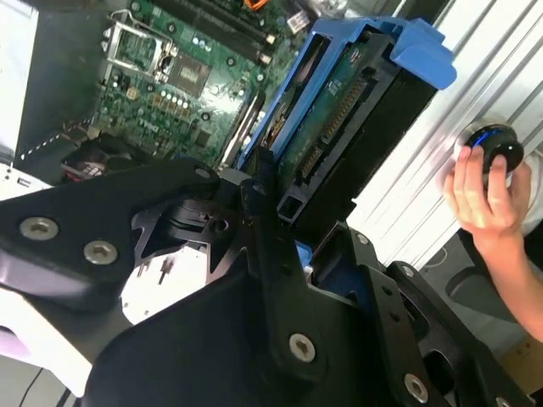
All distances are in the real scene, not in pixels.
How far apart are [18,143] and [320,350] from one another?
35.1cm

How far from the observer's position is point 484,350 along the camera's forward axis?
0.094 metres

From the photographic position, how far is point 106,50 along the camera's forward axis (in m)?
0.373

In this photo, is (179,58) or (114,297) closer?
(114,297)

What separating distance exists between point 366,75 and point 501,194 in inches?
14.84

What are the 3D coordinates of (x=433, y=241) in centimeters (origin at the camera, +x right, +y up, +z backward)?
(26.1, -6.3, -53.3)

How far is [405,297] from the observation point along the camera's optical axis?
0.111m

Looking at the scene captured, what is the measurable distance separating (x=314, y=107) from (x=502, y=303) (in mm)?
676

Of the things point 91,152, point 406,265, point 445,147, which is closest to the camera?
point 406,265

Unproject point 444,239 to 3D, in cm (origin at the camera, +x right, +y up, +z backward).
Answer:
(27.6, -6.0, -53.0)

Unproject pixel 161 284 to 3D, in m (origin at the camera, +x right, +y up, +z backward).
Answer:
(-0.180, -0.137, -0.558)

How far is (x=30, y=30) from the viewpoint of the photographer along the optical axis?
10.15 inches

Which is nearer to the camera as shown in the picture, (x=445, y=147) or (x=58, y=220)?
(x=58, y=220)

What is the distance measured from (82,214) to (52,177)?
11.72 inches

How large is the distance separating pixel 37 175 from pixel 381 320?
340 millimetres

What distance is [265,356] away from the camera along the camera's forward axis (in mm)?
61

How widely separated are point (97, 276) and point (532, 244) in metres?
0.939

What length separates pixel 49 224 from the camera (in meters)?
0.067

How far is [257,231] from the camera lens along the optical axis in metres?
0.090

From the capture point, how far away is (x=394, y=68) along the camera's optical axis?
10.4 centimetres

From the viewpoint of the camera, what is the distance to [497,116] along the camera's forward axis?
431 mm

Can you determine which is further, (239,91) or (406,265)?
(239,91)

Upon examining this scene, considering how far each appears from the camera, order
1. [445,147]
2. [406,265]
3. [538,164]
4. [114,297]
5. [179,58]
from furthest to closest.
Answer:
[538,164] > [445,147] > [179,58] > [406,265] > [114,297]
